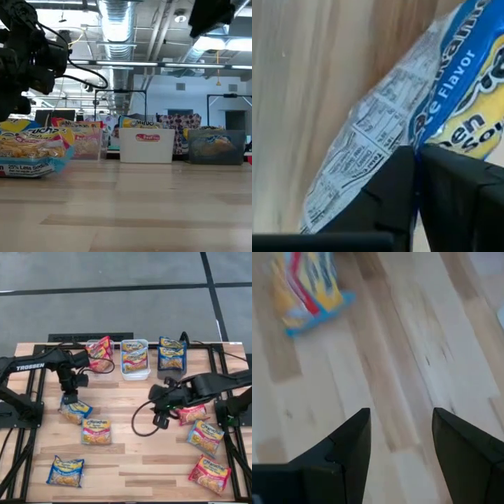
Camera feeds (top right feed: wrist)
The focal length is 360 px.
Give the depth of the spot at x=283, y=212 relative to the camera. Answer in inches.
~7.3 inches
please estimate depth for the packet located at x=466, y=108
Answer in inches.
~4.8 inches
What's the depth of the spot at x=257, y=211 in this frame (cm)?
~17.9 centimetres
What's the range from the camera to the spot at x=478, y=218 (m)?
~0.064 metres
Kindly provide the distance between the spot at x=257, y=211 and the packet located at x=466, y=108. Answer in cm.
~11.6 centimetres
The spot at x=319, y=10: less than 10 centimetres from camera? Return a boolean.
false
